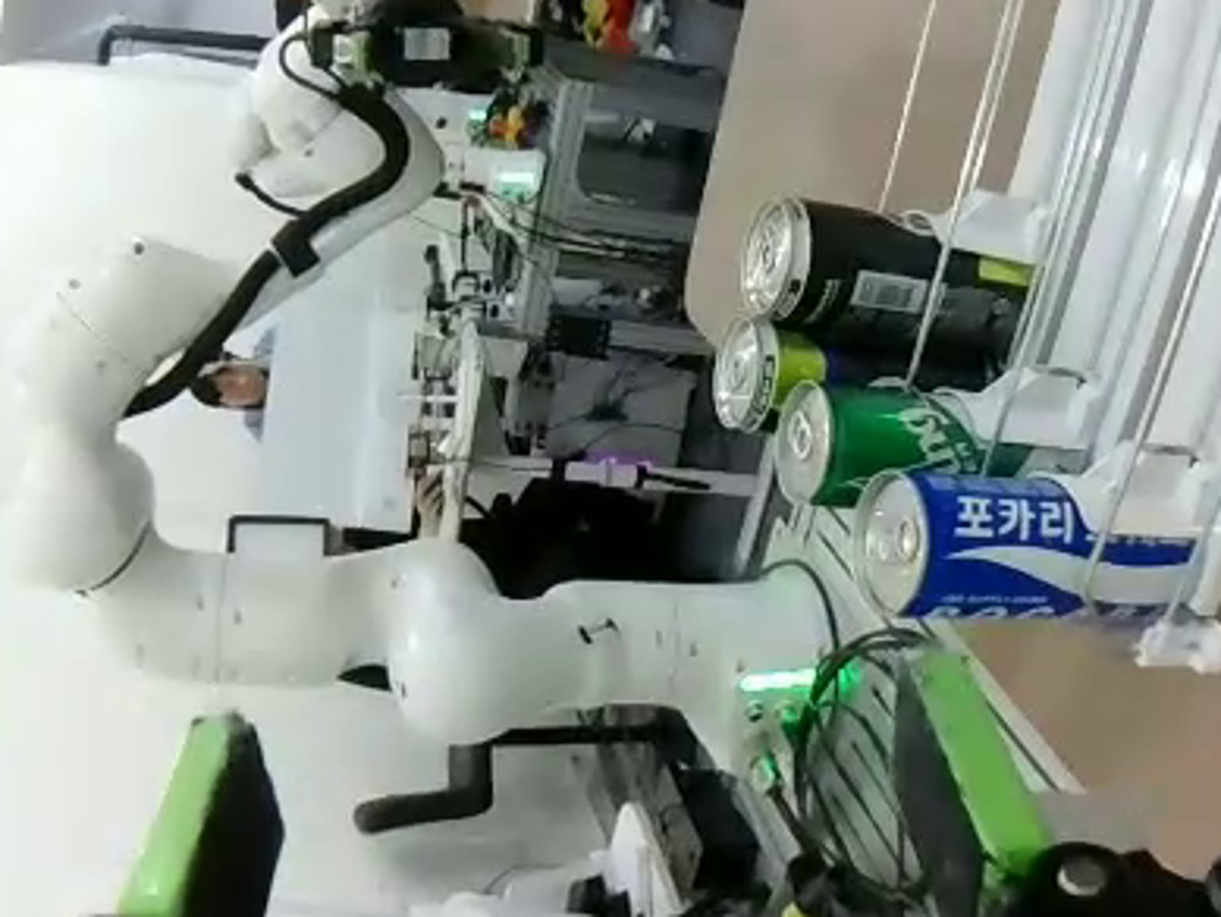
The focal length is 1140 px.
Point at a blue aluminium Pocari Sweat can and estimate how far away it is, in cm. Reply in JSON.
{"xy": [949, 541], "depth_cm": 37.4}
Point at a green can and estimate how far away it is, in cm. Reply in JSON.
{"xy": [842, 438], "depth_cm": 44.7}
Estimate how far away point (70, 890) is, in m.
2.550
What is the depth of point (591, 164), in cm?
280.2
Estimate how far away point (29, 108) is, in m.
3.687
